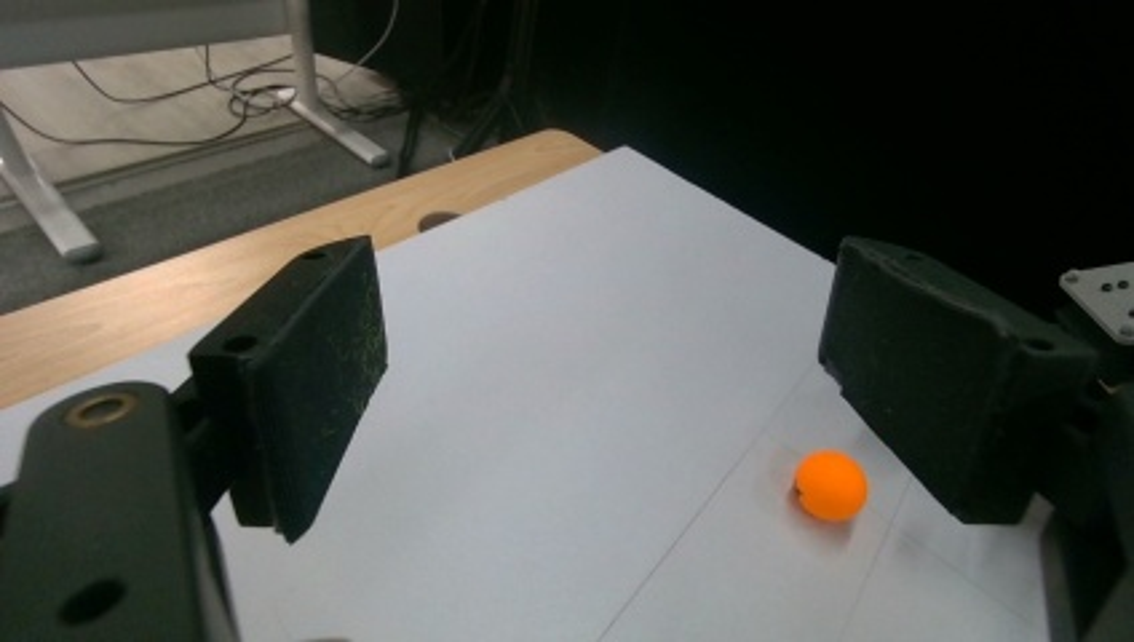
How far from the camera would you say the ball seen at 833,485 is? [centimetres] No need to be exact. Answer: 33
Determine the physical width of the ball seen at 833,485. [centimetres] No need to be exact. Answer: 4
